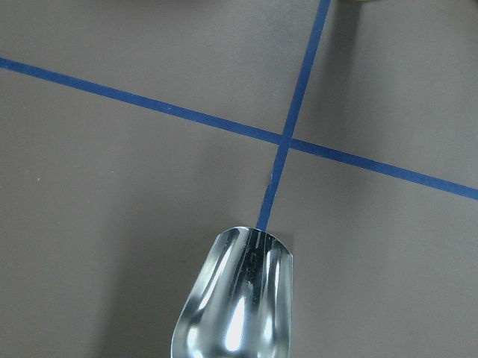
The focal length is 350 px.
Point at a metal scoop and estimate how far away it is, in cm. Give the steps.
Position in the image: (236, 313)
Edge pixels: (190, 292), (291, 292)
Size in pixels = 291 - 190 = 101 px
True size ≈ 9.0 cm
Distance from the camera = focal length × true size / size in pixels = 350 × 9.0 / 101 = 31.2 cm
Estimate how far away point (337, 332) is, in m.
0.320
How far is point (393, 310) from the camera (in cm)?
32.2
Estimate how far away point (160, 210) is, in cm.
33.0
